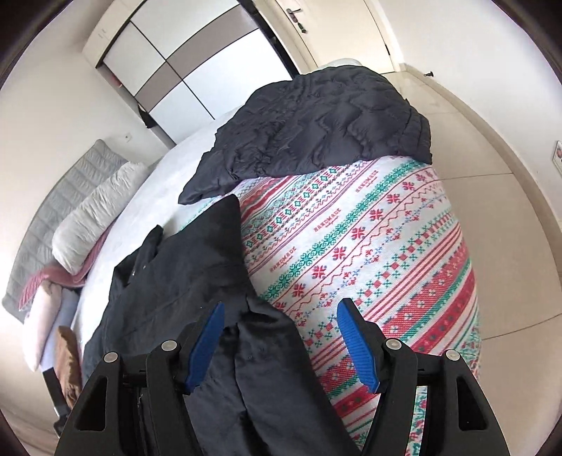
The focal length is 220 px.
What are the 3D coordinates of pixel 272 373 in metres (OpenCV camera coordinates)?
(-0.008, 0.109, 0.160)

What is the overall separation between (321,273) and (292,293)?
0.040 metres

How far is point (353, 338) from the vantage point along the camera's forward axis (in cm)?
8.7

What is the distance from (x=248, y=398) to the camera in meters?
0.157

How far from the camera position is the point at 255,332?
0.195m

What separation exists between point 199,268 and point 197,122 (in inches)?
89.34

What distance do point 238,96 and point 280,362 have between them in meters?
2.107

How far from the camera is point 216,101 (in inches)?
66.51

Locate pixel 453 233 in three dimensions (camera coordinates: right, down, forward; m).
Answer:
(0.186, -0.013, 0.181)

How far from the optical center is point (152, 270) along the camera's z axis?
0.335 metres

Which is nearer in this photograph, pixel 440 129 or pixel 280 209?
pixel 280 209

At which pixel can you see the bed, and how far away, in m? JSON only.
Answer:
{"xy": [369, 245], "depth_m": 0.210}

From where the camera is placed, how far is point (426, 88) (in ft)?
3.553

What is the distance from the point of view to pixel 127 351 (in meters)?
0.242

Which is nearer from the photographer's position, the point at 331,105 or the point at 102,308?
the point at 331,105

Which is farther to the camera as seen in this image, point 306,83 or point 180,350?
point 306,83

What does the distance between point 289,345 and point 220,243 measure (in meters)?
0.161

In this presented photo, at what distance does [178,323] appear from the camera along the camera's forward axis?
0.724 feet
